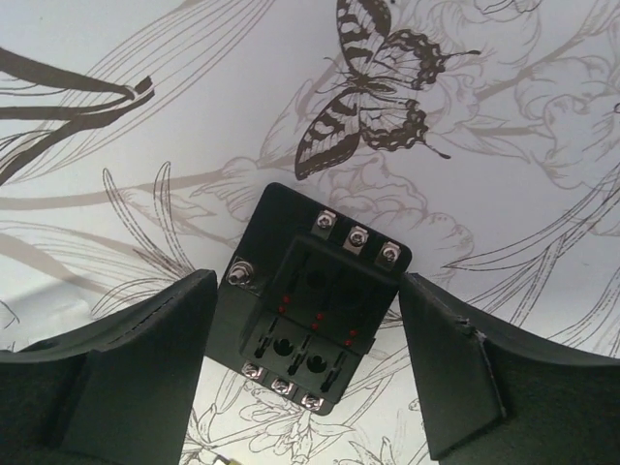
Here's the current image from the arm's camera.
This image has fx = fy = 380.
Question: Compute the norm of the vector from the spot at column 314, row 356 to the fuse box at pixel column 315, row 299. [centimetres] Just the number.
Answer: 2.5

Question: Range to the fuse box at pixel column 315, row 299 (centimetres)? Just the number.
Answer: 15.3

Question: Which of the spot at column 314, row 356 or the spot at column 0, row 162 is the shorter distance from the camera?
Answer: spot at column 314, row 356

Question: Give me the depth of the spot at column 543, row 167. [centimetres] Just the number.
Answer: 16.0

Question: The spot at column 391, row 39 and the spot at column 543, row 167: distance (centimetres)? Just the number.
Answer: 8.5

